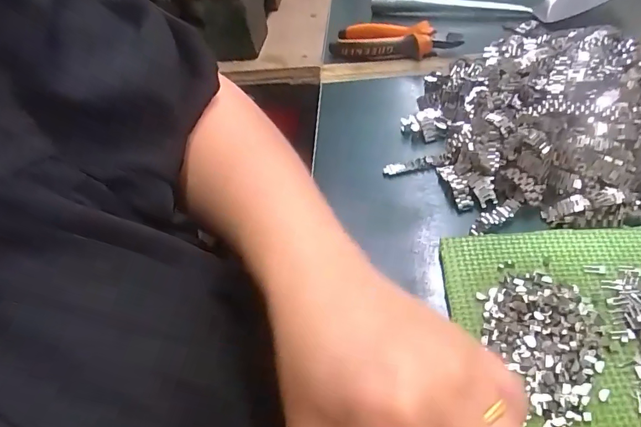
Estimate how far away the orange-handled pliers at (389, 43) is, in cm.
50.4
